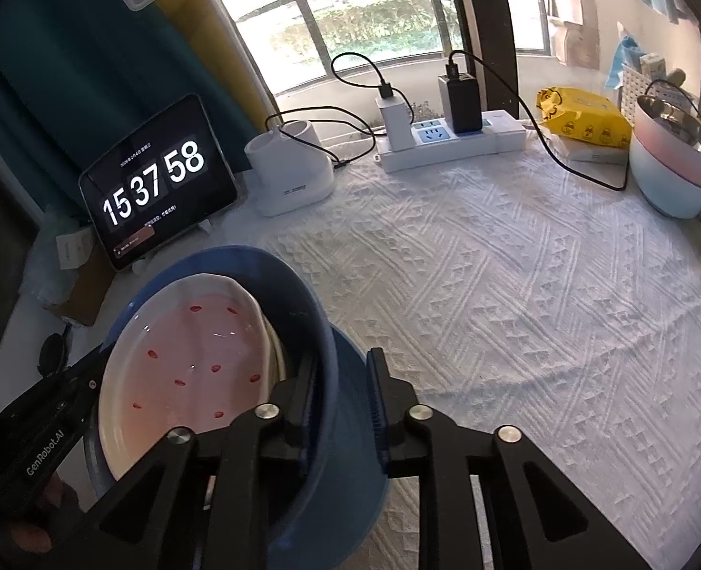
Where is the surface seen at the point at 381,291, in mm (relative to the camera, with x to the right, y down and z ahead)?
(25, 5, 233)

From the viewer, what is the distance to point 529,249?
0.212 metres

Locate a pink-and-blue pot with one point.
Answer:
(670,167)

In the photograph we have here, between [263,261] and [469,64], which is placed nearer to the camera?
[263,261]

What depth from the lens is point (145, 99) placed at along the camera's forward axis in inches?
10.89

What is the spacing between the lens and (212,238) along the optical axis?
13.57 inches

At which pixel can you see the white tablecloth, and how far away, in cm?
(513, 301), 19.3 cm

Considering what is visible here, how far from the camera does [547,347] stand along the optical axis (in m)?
0.165

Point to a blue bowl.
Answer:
(347, 468)

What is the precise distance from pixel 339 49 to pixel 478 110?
167.4cm

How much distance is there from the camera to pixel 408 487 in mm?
144

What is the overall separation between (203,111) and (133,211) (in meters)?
0.175

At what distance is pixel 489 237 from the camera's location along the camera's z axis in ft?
0.761

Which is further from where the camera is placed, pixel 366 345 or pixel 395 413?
pixel 366 345

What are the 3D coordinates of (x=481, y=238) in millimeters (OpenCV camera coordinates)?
(114, -40, 234)

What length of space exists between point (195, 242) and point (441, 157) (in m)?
0.330

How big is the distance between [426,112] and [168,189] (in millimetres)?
1547

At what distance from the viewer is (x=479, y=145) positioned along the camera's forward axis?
29.0 cm

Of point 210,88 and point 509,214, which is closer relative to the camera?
point 509,214

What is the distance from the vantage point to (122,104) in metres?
0.273

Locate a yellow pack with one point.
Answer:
[585,115]
